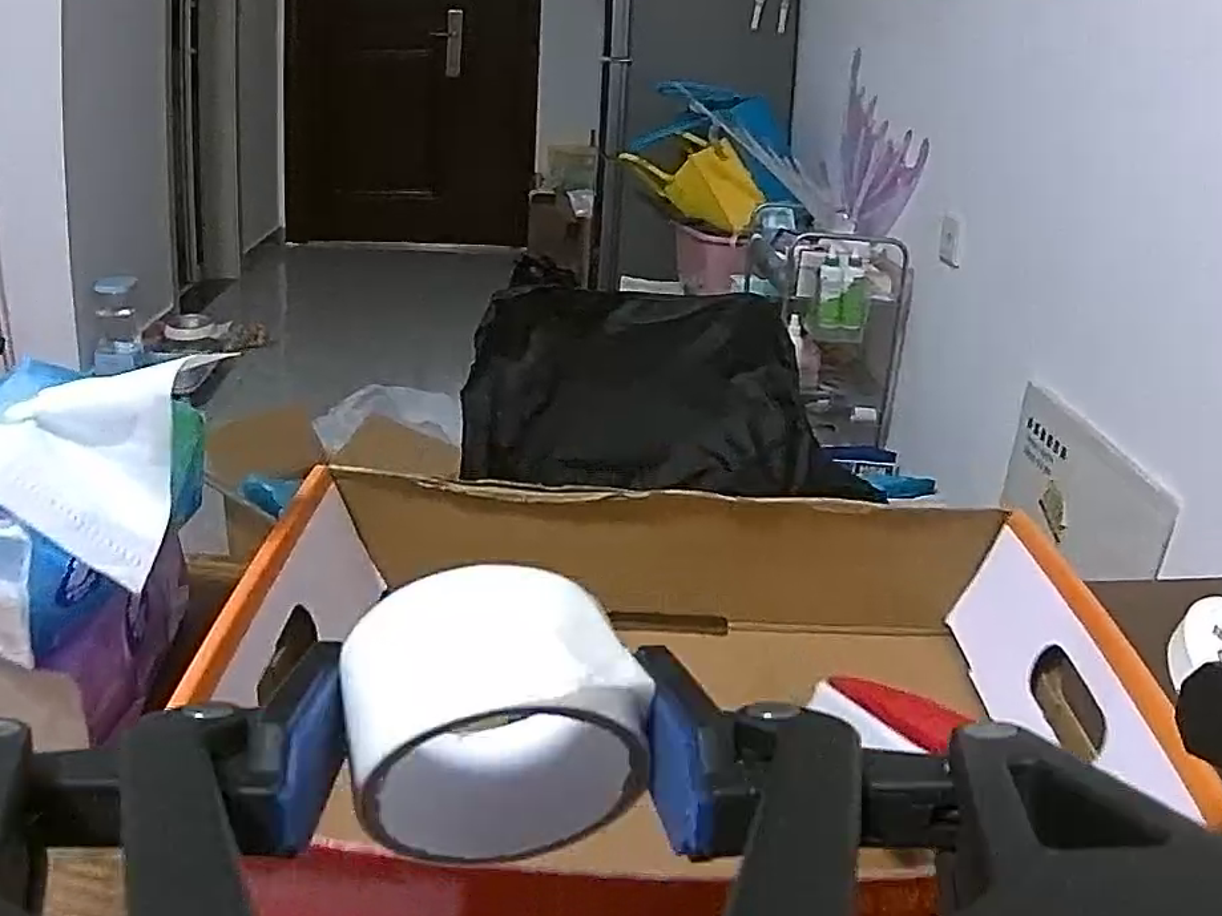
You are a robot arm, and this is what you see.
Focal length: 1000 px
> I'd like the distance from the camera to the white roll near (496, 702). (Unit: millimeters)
118 millimeters, roughly.
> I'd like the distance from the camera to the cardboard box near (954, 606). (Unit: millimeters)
442 millimeters, roughly.
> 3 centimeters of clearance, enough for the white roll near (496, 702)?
No
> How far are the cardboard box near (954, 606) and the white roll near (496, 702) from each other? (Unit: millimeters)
Roughly 397 millimeters.
